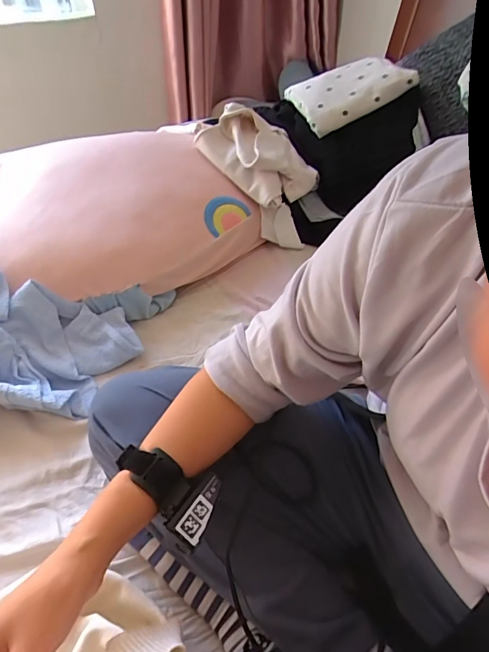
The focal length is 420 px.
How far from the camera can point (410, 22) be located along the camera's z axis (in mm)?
1233

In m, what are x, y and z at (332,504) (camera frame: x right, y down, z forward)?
(0.097, 0.196, 0.463)

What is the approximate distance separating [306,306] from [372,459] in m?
0.225

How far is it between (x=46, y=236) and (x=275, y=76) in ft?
5.237

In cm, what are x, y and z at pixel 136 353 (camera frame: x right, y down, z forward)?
(-17.4, 4.5, 68.1)

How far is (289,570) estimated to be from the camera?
435mm

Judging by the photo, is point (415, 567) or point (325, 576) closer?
point (415, 567)

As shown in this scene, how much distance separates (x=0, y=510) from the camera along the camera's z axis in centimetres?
51.8

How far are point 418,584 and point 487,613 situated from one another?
0.066m

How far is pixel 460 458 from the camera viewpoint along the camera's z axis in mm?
288

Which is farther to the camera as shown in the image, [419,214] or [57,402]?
[57,402]

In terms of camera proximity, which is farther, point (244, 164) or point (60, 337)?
point (244, 164)

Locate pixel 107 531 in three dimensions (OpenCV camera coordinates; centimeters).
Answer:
(-10.8, 16.2, 33.3)

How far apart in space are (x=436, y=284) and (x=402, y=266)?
0.022m

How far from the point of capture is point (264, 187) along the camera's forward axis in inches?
32.71

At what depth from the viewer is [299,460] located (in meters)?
0.462

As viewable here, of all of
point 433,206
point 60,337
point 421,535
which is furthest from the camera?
point 60,337

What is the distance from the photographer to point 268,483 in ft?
1.466

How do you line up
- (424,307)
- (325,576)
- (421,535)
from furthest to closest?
1. (325,576)
2. (421,535)
3. (424,307)

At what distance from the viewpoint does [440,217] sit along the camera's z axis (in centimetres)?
23.6

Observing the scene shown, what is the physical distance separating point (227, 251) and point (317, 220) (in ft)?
0.735

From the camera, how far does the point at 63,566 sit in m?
0.311

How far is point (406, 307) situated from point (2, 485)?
1.761 feet
